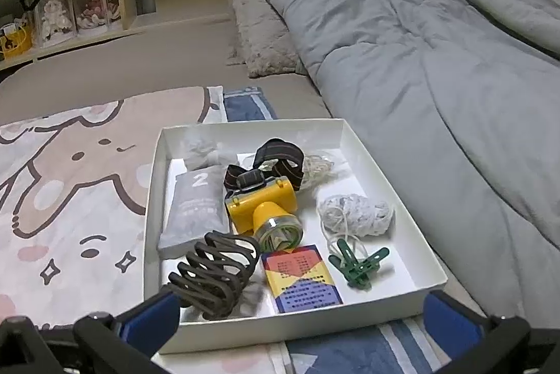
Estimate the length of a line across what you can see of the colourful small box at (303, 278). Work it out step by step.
Physical size ≈ 5.9 cm
Edge pixels: (269, 286), (329, 273)
Apparent size = √((329 − 269)² + (286 − 273)²) = 61 px
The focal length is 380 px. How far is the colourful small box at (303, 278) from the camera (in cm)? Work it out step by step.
Distance = focal length × physical size / apparent size = 380 × 5.9 / 61 = 36.8 cm
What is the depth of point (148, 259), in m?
0.33
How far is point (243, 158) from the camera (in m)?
0.53
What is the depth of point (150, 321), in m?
0.10
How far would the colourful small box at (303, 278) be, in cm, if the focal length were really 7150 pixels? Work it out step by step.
Distance = focal length × physical size / apparent size = 7150 × 5.9 / 61 = 691.6 cm
